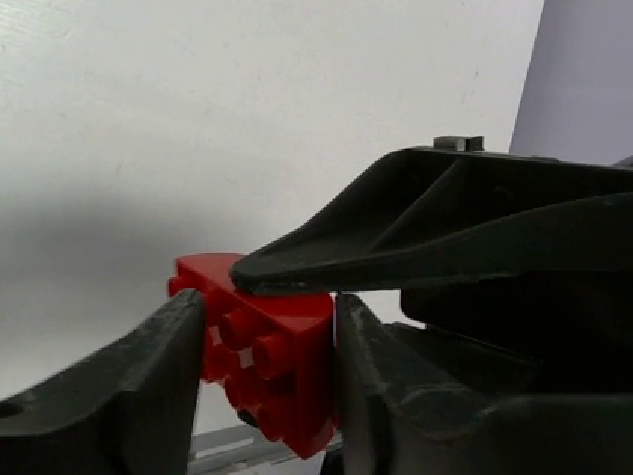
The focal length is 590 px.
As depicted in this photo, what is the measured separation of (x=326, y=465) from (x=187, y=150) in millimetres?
404

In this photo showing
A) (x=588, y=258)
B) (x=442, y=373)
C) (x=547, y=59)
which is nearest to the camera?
(x=442, y=373)

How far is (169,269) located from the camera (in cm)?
42.3

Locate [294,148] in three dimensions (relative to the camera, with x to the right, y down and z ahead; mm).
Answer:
(-19, -75, 502)

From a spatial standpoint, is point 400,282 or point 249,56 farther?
point 249,56

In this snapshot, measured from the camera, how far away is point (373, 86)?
1.880ft

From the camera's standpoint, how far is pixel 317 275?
0.467ft

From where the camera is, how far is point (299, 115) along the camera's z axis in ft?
1.635

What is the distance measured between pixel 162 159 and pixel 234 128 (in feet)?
0.226

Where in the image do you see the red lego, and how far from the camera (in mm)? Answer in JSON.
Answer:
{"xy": [272, 385], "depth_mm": 137}

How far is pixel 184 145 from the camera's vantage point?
0.409 metres

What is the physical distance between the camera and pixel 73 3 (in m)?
0.326

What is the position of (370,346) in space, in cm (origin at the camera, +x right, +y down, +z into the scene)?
(0.9, 1.9, 10.5)

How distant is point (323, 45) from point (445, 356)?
1.248ft

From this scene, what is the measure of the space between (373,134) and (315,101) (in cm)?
9.9

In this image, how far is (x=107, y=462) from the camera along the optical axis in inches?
2.78

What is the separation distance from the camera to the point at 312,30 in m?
0.488
